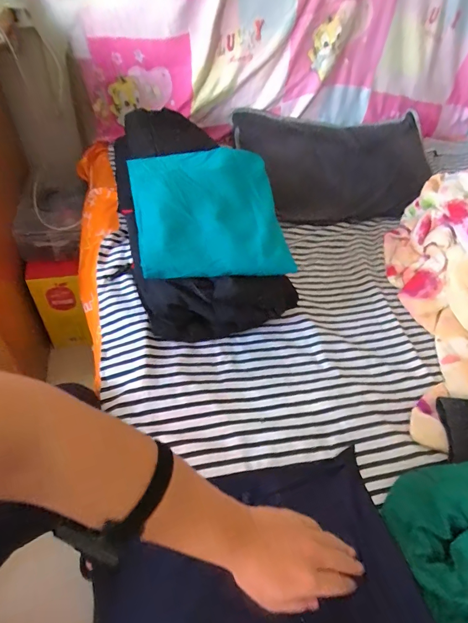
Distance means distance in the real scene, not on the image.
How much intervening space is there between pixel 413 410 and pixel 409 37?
1057 mm

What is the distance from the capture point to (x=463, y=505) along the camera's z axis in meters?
0.488

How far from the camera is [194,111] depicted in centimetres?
101.9

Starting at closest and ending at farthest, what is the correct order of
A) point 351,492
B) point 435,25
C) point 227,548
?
point 227,548 → point 351,492 → point 435,25

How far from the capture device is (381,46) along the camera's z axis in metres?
1.075

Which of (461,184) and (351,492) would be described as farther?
(461,184)

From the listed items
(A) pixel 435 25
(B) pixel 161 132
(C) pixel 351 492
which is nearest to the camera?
(C) pixel 351 492

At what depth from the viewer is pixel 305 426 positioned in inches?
23.37

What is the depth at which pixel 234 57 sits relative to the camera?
3.192 feet

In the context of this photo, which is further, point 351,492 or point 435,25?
point 435,25

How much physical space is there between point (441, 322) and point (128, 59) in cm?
95.7

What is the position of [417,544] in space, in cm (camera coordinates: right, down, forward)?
(23.7, 30.2, 47.7)

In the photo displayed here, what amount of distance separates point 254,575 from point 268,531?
1.64 inches

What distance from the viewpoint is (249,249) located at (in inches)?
25.10

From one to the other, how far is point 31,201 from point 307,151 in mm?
786

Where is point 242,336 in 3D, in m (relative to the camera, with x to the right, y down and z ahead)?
(0.015, 0.048, 0.697)

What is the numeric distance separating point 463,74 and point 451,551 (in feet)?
4.396

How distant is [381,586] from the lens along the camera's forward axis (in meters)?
0.451

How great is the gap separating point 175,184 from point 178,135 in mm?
287

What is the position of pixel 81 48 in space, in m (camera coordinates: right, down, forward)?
(-0.428, -0.737, 1.030)

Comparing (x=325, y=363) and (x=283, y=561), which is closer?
(x=283, y=561)

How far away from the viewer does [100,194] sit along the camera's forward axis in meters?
0.863

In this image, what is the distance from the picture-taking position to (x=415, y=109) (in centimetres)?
120.0
